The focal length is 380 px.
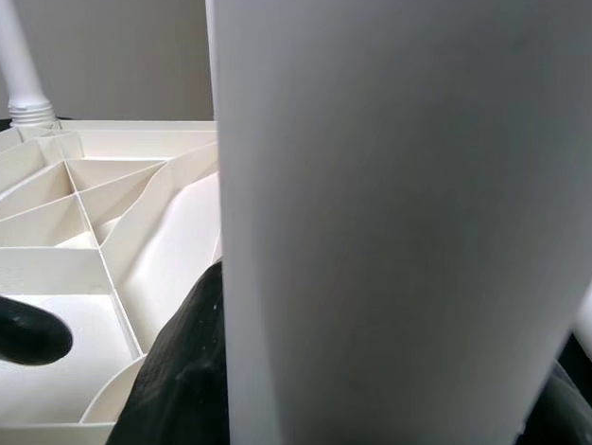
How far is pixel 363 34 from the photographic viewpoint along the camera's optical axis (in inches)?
1.77

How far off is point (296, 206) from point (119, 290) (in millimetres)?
240

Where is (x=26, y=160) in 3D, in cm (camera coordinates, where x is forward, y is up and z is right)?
(43.7, 7.1, -30.7)

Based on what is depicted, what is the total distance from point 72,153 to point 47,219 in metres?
0.176

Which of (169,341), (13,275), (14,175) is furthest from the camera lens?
(14,175)

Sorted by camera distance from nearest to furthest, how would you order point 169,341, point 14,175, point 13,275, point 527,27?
1. point 527,27
2. point 169,341
3. point 13,275
4. point 14,175

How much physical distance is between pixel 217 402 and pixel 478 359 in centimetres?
4.2

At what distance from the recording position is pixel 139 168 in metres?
0.440

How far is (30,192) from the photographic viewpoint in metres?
0.364

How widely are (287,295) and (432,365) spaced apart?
1.00 inches

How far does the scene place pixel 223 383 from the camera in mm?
65

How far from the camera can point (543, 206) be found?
0.051 m

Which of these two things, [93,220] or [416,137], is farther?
[93,220]

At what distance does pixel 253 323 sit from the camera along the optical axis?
0.063 m

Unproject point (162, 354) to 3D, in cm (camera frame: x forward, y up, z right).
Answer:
(6.5, -2.2, -2.2)

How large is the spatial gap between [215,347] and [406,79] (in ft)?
0.167

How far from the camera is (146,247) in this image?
1.014 feet

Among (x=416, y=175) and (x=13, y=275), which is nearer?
(x=416, y=175)

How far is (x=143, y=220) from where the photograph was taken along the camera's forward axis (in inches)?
13.30

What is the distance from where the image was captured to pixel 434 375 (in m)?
0.062

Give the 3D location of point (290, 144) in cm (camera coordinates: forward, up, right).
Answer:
(5.2, 1.1, -0.1)

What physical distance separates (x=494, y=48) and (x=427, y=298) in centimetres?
3.3

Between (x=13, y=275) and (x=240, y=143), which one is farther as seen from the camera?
(x=13, y=275)
